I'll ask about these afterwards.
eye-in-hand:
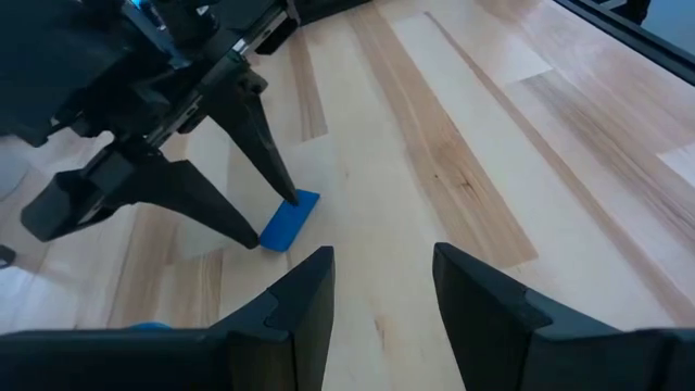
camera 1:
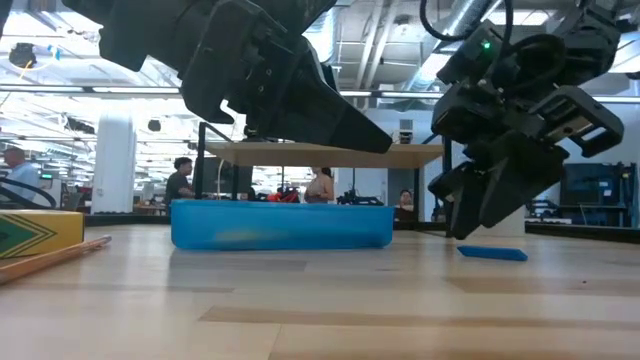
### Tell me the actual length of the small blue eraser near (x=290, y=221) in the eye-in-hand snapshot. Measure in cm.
4.7

